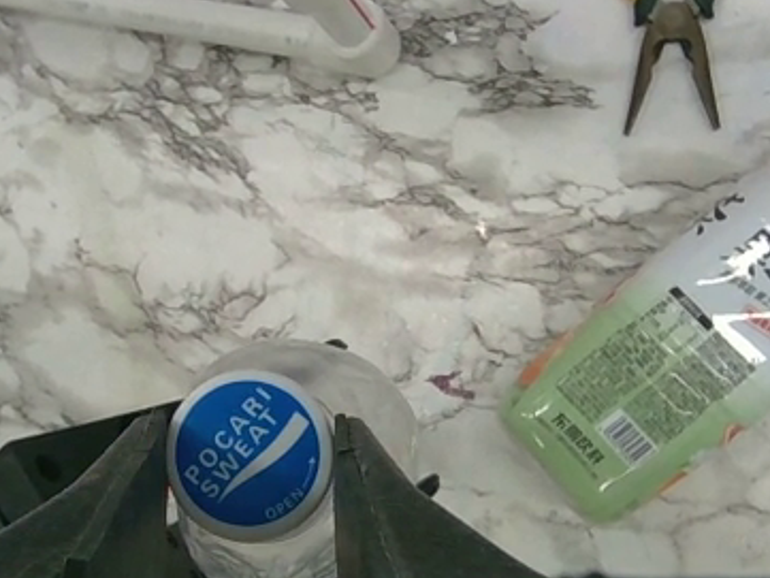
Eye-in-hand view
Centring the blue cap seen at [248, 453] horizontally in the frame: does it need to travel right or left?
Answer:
right
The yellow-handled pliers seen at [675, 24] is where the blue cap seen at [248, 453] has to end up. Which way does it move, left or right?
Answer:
right
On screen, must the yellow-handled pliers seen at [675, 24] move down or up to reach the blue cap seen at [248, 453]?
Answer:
down
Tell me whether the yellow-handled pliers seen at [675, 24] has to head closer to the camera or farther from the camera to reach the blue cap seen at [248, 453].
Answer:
closer
